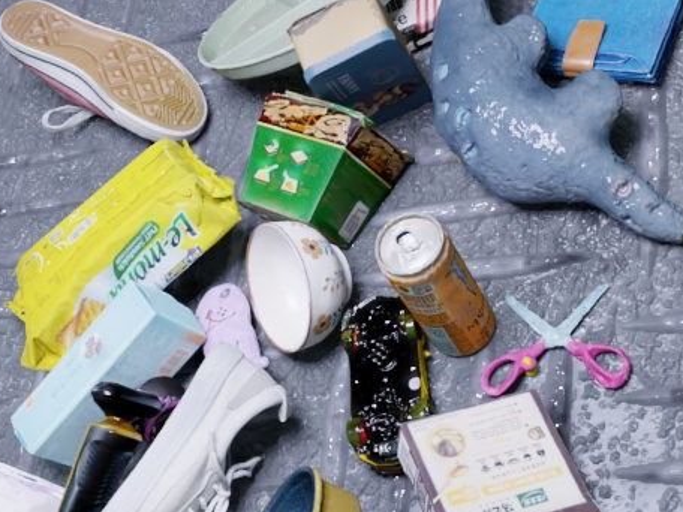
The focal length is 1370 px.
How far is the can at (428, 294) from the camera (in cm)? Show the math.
Opposite edges: (394, 219), (474, 353)
Real size ~ 12.4 cm
Size in the image = sqrt((474 - 394)**2 + (353 - 219)**2) = 156 px
Distance = focal length * real size / size in the image = 1370 * 12.4 / 156 = 108.9 cm
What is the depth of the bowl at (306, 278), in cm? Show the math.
Opposite edges: (294, 220), (294, 354)
Real size ~ 11.5 cm
Size in the image = 354 - 220 = 134 px
Distance = focal length * real size / size in the image = 1370 * 11.5 / 134 = 117.6 cm
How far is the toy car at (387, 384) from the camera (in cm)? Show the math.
Opposite edges: (383, 295), (393, 473)
Real size ~ 14.7 cm
Size in the image = sqrt((393 - 383)**2 + (473 - 295)**2) = 178 px
Distance = focal length * real size / size in the image = 1370 * 14.7 / 178 = 113.1 cm
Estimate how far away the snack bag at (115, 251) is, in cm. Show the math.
Opposite edges: (20, 360), (233, 182)
Real size ~ 25.5 cm
Size in the image = sqrt((233 - 20)**2 + (360 - 182)**2) = 278 px
Distance = focal length * real size / size in the image = 1370 * 25.5 / 278 = 125.7 cm
